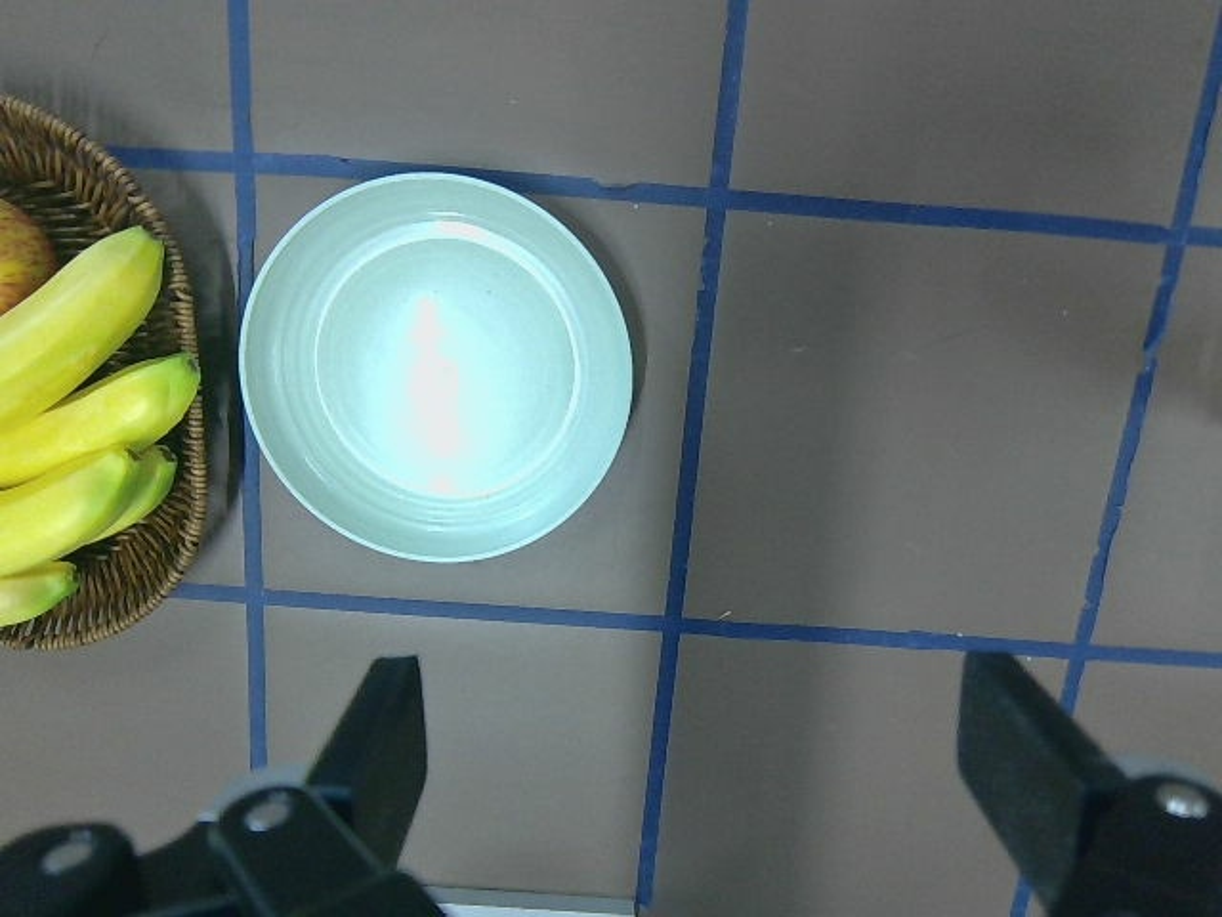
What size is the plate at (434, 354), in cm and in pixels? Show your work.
Physical size ≈ 19.7 cm
Opposite edges: (388, 179), (483, 557)
Apparent size = √((483 - 388)² + (557 - 179)²) = 390 px
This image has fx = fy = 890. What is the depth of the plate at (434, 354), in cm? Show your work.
Distance from the camera = focal length × physical size / apparent size = 890 × 19.7 / 390 = 45.0 cm
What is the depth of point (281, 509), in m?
0.494
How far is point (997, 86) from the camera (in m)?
0.439
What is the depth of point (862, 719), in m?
0.531
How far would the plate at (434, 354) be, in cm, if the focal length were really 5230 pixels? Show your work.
Distance from the camera = focal length × physical size / apparent size = 5230 × 19.7 / 390 = 264.2 cm
